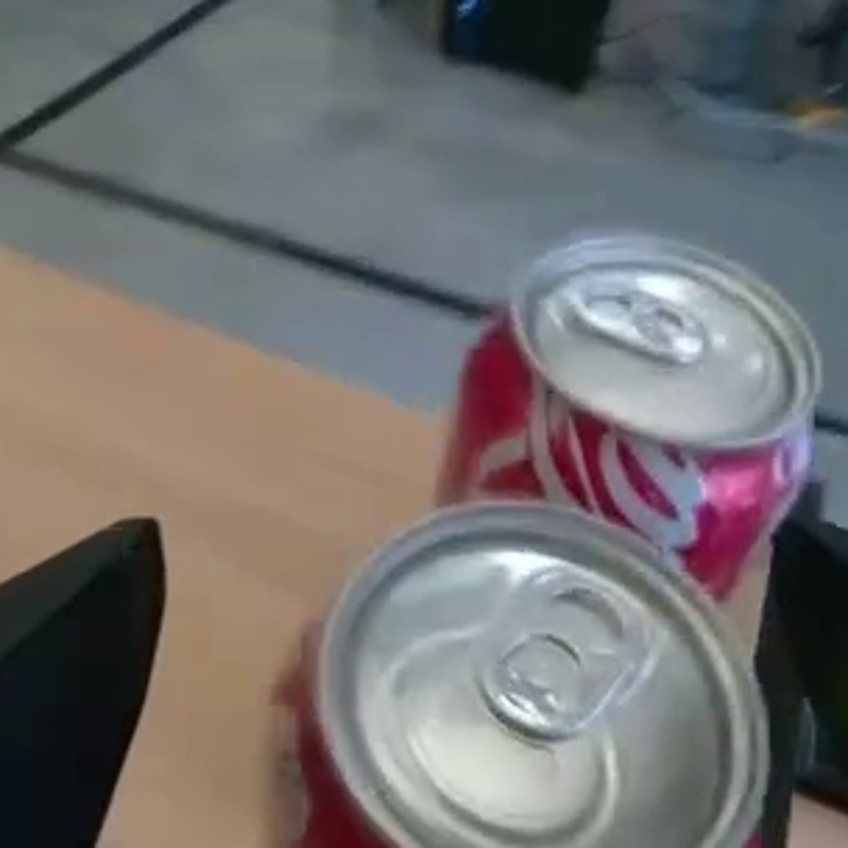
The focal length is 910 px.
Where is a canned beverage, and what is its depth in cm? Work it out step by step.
Pixel: (642, 366)
Edge pixels: (475, 344), (807, 457)
Apparent span = √((807 − 475)² + (457 − 344)²) = 351 px
Physical span ≈ 6.0 cm
Depth = focal length × physical span ÷ apparent span = 910 × 6.0 ÷ 351 = 15.6 cm
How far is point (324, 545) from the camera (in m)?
0.268
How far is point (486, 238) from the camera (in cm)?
207.1
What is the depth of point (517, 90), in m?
2.583
